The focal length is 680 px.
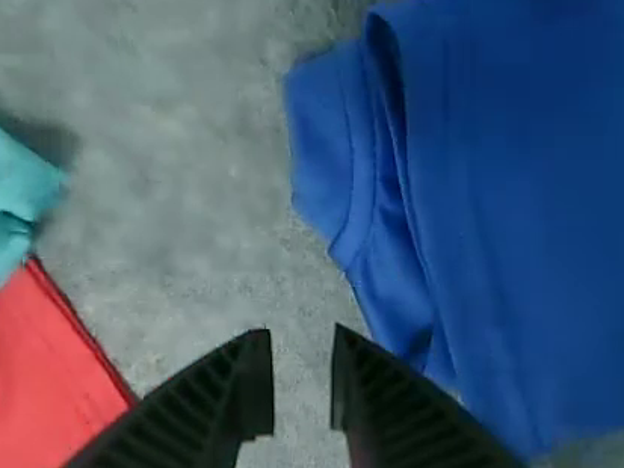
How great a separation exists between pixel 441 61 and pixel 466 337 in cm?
7.9

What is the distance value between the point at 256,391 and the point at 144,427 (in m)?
0.025

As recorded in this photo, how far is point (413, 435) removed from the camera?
0.099m

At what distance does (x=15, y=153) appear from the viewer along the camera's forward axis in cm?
20.2

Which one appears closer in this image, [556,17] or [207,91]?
[556,17]

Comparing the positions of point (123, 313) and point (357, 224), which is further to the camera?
point (123, 313)

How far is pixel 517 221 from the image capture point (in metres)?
0.192

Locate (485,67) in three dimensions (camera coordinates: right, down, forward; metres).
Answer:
(0.046, -0.045, 0.183)

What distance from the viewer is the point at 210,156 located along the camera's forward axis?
0.217 meters

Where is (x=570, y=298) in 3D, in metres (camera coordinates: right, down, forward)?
(0.074, 0.018, 0.196)

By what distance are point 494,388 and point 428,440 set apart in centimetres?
11.1

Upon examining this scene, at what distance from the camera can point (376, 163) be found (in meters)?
0.193

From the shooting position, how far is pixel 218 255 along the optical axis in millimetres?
224

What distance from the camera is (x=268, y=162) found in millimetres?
217

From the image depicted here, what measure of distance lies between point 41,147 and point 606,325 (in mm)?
180

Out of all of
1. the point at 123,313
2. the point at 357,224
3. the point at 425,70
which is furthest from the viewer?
the point at 123,313

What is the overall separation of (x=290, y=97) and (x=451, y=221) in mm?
57

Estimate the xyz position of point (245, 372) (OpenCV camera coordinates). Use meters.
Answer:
(-0.012, 0.024, 0.118)

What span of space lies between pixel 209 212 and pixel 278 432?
82 millimetres

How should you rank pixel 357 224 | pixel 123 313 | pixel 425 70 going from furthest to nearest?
pixel 123 313
pixel 357 224
pixel 425 70

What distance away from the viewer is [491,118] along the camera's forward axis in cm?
18.6

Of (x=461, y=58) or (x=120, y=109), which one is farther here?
(x=120, y=109)

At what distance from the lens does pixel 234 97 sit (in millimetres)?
213
